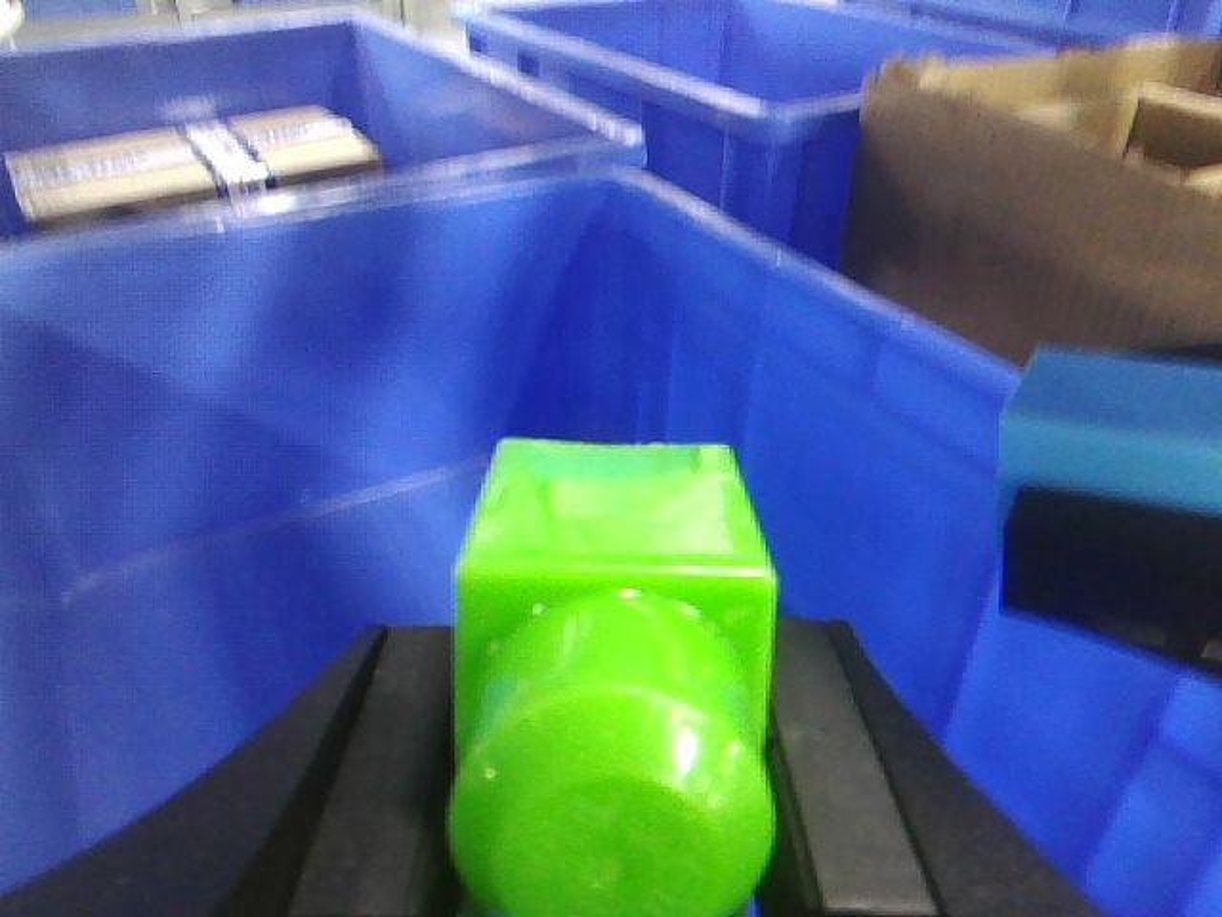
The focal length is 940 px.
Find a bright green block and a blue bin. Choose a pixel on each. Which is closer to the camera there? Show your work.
Bright green block: at (617, 581), depth ≈ 8.9 cm
Blue bin: at (252, 425), depth ≈ 43.8 cm
Compare the depths: 8.9 < 43.8
Closer: bright green block
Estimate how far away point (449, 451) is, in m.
0.507
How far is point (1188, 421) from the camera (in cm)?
16.3
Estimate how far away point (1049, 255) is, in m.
0.474
